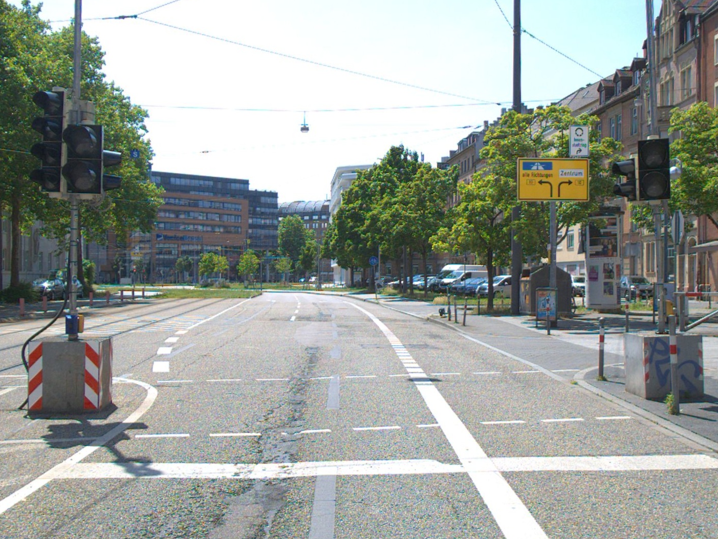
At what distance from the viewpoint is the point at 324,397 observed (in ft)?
35.2

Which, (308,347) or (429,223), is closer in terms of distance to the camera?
(308,347)

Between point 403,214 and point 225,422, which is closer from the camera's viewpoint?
point 225,422

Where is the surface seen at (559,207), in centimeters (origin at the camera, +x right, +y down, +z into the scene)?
(700, -206, 2881)

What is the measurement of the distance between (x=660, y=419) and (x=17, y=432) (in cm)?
680

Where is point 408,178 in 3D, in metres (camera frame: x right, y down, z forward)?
(3.91, -6.92, 65.81)

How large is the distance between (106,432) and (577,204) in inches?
851

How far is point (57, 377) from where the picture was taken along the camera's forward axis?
9135 mm

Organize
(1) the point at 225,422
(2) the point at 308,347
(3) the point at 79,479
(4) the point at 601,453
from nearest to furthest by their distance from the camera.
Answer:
1. (3) the point at 79,479
2. (4) the point at 601,453
3. (1) the point at 225,422
4. (2) the point at 308,347

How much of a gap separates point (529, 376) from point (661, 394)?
2.70 metres

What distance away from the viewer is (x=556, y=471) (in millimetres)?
6589

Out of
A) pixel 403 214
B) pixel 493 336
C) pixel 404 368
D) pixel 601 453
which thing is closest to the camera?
pixel 601 453

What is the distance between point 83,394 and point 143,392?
1863mm

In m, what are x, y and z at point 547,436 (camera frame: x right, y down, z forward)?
(1.84, 1.55, 8.01)

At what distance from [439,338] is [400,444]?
14.0 metres

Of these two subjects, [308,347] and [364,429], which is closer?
[364,429]

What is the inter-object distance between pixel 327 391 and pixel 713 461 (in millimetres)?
5422

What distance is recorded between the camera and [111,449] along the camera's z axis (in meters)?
7.47

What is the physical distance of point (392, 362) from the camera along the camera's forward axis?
1479 cm

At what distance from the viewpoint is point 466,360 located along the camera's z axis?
15.1 meters

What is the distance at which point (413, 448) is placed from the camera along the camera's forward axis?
7.57 metres

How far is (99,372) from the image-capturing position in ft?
30.0

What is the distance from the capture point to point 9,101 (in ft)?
122
